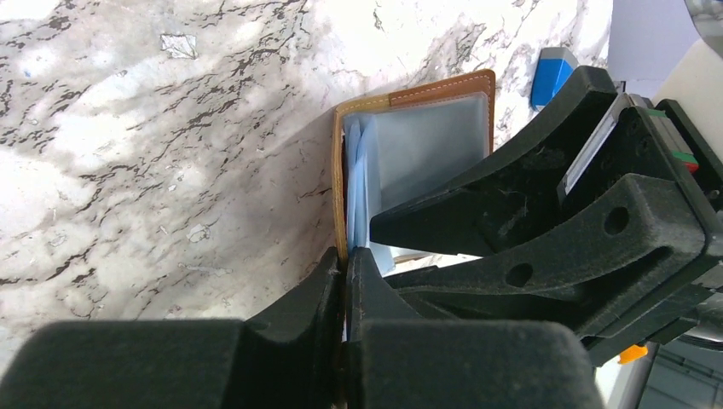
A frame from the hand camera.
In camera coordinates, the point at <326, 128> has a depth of 18 cm.
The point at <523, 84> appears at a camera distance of 32 cm.
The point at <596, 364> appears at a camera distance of 14 cm.
